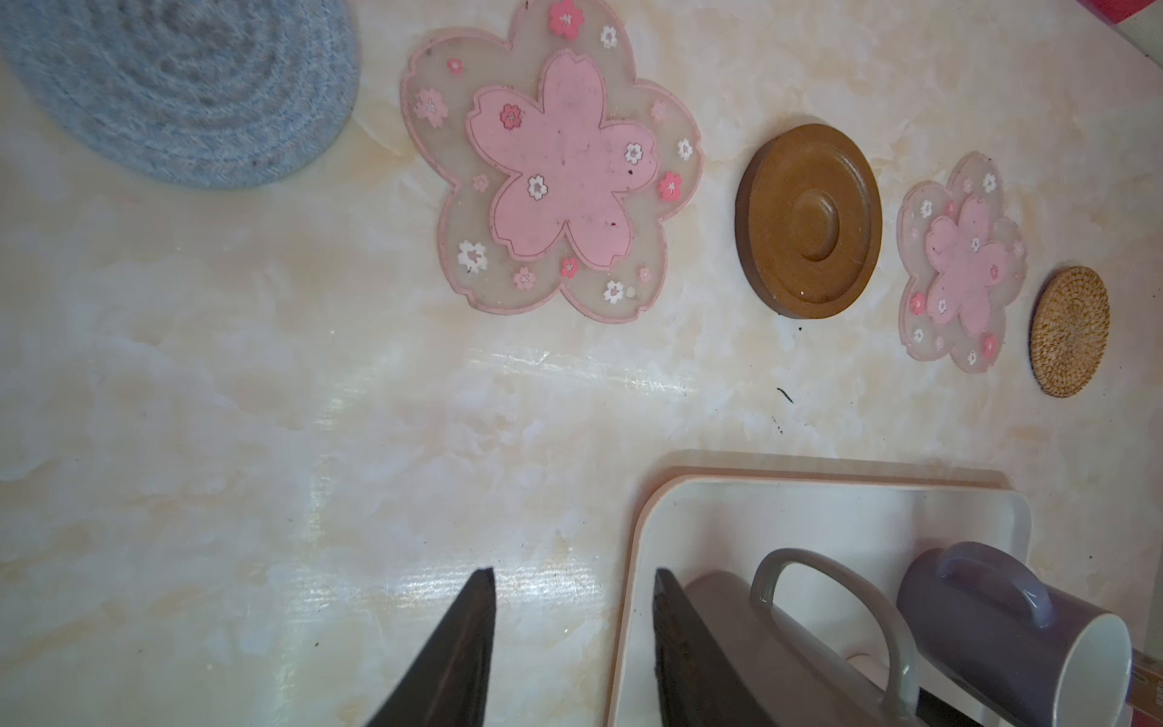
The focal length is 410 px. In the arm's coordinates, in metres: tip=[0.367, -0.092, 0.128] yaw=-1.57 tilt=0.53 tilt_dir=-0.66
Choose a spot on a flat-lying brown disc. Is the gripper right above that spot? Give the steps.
Flat-lying brown disc: at (809, 195)
Spot straight below the gripper: (496, 451)
Offset right in the picture: about 0.192 m
Offset up in the picture: about 0.134 m
Picture right, in the arm's axes = (cos(yaw), sin(yaw)) = (cos(-1.57), sin(-1.57)) = (0.001, -1.000)
Picture up, in the arm's axes = (-sin(yaw), cos(yaw)) = (1.000, 0.001)
Move = offset right * picture right + offset up * picture up = 0.192 * (0.001, -1.000) + 0.134 * (1.000, 0.001) = (0.134, -0.192) m
New position = tip + move = (0.367, -0.092) + (0.134, -0.192) = (0.501, -0.284) m
Distance to move = sqrt(0.134^2 + (-0.192)^2) = 0.234 m
Lined up (within 0.02 m)? 0.234 >= 0.02, so no
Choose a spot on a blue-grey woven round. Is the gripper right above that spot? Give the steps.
Blue-grey woven round: at (208, 92)
Spot straight below the gripper: (496, 451)
Offset right in the picture: about -0.107 m
Offset up in the picture: about 0.141 m
Picture right, in the arm's axes = (cos(yaw), sin(yaw)) = (cos(-1.57), sin(-1.57)) = (0.001, -1.000)
Picture up, in the arm's axes = (-sin(yaw), cos(yaw)) = (1.000, 0.001)
Move = offset right * picture right + offset up * picture up = -0.107 * (0.001, -1.000) + 0.141 * (1.000, 0.001) = (0.141, 0.107) m
New position = tip + move = (0.367, -0.092) + (0.141, 0.107) = (0.508, 0.015) m
Distance to move = sqrt(0.141^2 + 0.107^2) = 0.177 m
Lined up (within 0.02 m)? 0.177 >= 0.02, so no
